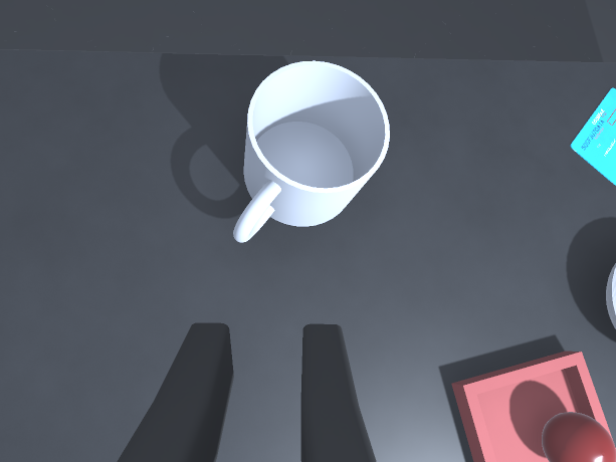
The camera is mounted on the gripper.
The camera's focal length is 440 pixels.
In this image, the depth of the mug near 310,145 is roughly 13.5 inches.
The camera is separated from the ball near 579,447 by 11.1 inches.
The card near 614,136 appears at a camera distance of 15.7 inches.
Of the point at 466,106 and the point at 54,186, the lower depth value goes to the point at 54,186.
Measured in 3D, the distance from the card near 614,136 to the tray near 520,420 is 10.5 inches.
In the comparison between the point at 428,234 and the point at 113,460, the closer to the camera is the point at 113,460.
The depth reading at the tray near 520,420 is 12.5 inches.
